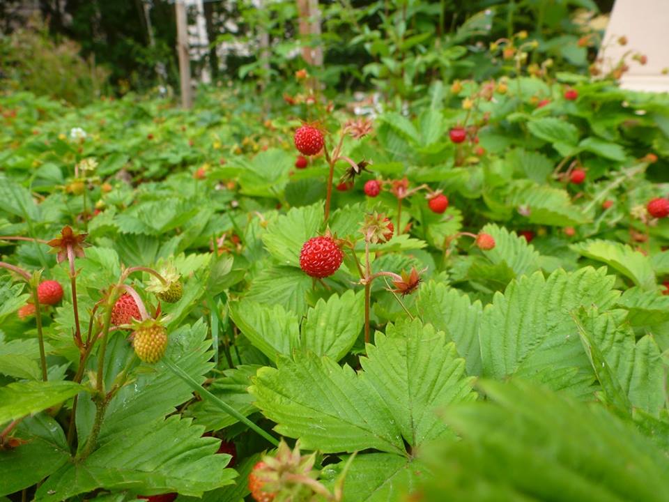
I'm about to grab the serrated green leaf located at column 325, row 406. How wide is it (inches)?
1.0 in.
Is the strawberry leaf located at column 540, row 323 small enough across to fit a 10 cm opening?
Yes.
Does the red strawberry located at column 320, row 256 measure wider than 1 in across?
No.
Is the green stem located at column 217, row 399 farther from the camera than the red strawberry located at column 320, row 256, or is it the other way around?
The red strawberry.
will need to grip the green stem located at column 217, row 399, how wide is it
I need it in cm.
0.2 cm.
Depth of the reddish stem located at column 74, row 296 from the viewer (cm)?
16.6 cm.
